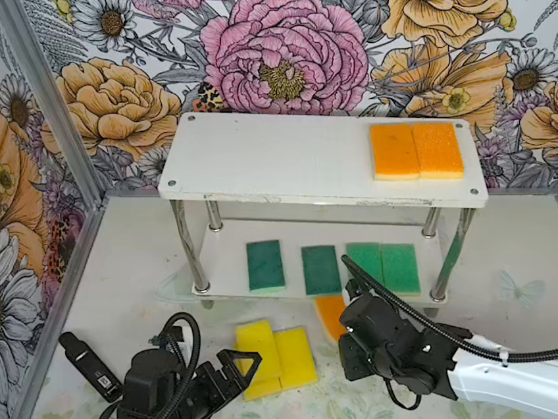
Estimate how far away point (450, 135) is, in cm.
81.9
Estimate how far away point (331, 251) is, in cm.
102.6
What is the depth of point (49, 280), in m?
1.069
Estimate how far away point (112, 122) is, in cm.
112.7
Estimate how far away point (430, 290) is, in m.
0.973
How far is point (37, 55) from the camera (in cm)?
98.1
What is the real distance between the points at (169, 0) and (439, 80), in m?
0.560
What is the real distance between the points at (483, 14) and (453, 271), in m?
0.494
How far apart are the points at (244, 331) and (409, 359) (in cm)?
43.5
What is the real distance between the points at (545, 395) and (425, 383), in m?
0.134
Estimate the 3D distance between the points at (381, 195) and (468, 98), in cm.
46.8
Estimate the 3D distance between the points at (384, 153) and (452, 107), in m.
0.403
